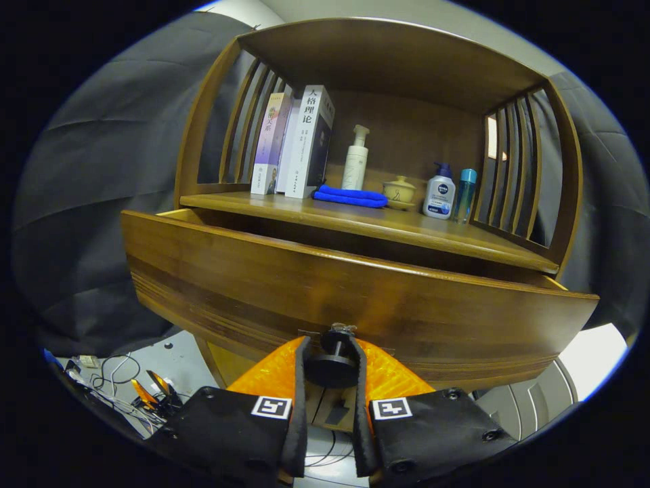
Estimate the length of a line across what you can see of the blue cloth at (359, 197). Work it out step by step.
Real size ≈ 13.1 cm
Edges: (315, 191), (386, 201)
Size in pixels = √((386 - 315)² + (201 - 191)²) = 72 px
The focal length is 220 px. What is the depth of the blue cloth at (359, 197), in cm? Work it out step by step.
Depth = focal length · real size / size in pixels = 220 · 13.1 / 72 = 40.0 cm
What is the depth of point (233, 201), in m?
0.243
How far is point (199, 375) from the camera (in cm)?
52.6
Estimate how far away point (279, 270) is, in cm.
14.6
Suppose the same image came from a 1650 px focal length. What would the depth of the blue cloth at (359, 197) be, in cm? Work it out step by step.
Depth = focal length · real size / size in pixels = 1650 · 13.1 / 72 = 300.2 cm
